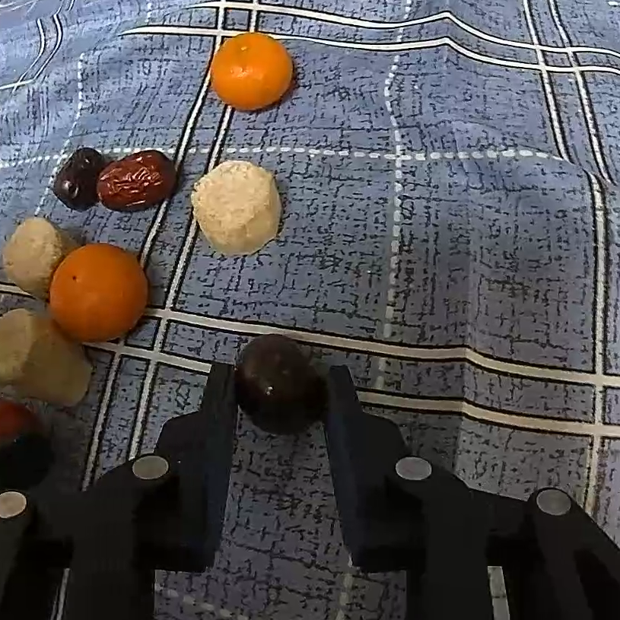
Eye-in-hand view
How wide is the dark round fruit at <278, 392> where the fingers would close on it, in centimeters? No need to be exact. 2 cm
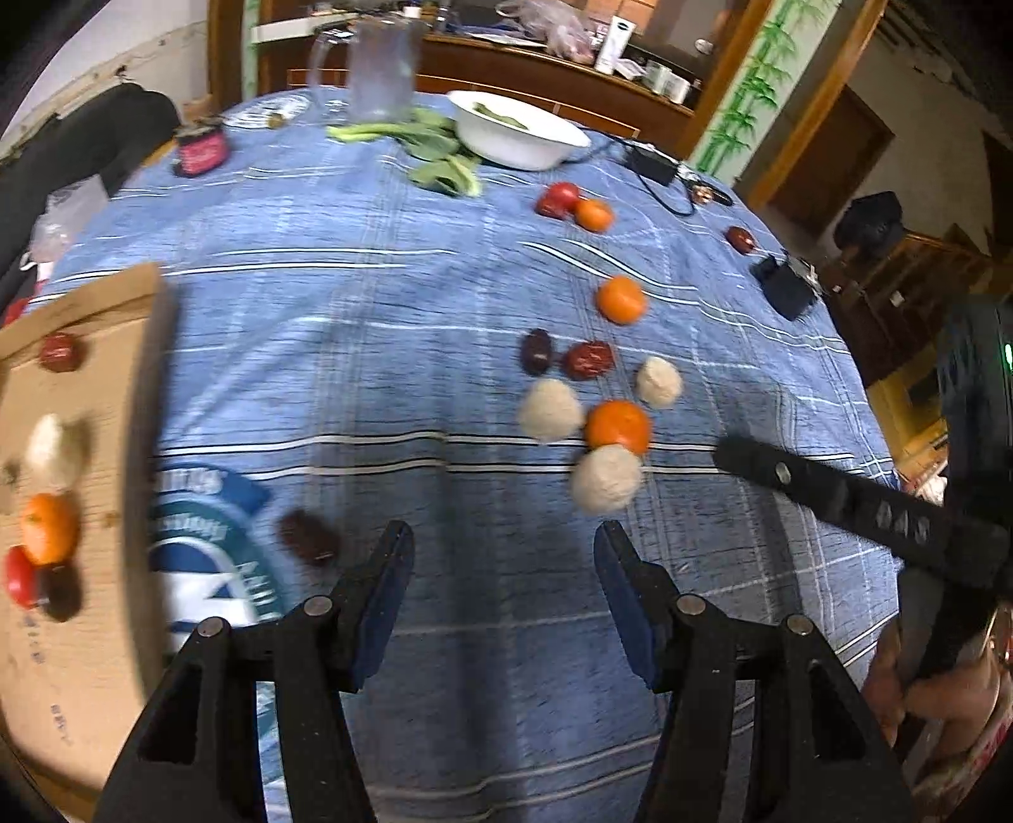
How wide is the wrinkled red date at <589, 359> where the fingers would close on it, in centimeters? No need to be exact. 2 cm
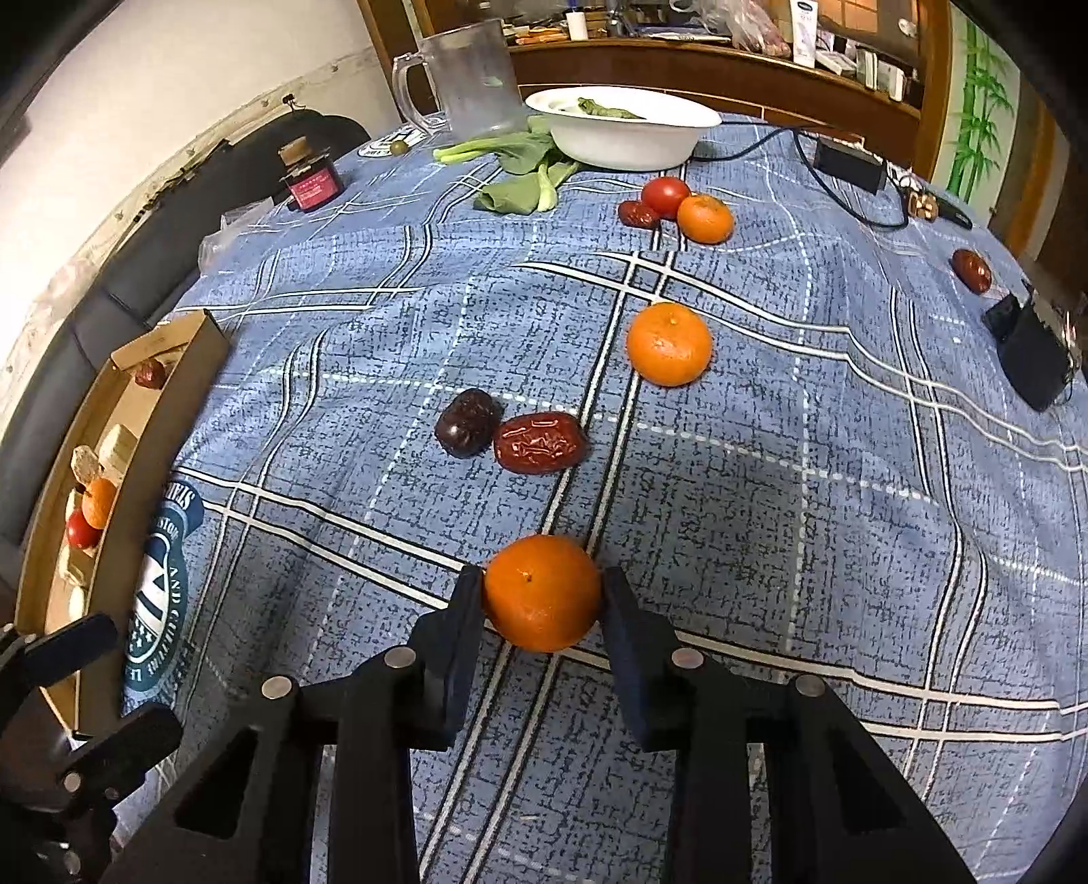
How wide is the mandarin at <542, 592> where the fingers would close on it, in centimeters? No need to be exact. 3 cm
